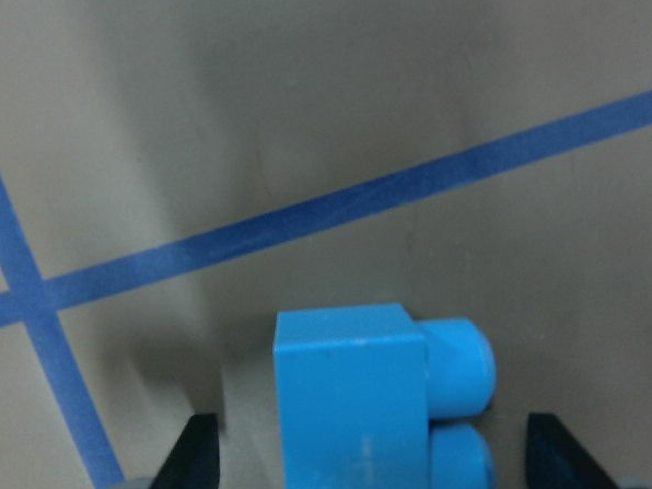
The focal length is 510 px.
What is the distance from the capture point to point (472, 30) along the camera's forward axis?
14.3cm

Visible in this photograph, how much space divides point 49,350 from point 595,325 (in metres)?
0.17

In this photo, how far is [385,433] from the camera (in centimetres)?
12.7

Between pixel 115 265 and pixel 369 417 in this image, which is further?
pixel 115 265

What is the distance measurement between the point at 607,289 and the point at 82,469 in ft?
0.56

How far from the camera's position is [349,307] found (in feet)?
0.49

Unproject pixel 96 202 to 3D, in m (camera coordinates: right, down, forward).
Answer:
(-0.065, -0.012, 0.146)

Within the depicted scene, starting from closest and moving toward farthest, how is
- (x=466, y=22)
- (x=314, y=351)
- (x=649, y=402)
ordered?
(x=314, y=351), (x=466, y=22), (x=649, y=402)

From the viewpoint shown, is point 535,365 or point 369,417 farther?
point 535,365

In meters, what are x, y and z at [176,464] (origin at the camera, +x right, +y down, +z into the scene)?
(-0.034, 0.051, 0.118)

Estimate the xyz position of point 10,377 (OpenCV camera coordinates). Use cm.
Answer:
(-9.3, 4.0, 15.2)

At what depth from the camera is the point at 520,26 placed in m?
0.14

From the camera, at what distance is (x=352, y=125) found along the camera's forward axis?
146mm

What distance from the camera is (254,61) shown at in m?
0.14

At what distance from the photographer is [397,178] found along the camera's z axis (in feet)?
0.49

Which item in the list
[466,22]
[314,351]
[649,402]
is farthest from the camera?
[649,402]

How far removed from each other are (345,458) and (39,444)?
0.315 ft

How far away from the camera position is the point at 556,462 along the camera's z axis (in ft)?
0.41

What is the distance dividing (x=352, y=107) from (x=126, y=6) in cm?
6.7

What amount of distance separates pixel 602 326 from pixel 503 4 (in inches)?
4.03

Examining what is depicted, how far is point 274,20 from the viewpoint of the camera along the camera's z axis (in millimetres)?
141

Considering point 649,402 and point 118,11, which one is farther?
point 649,402
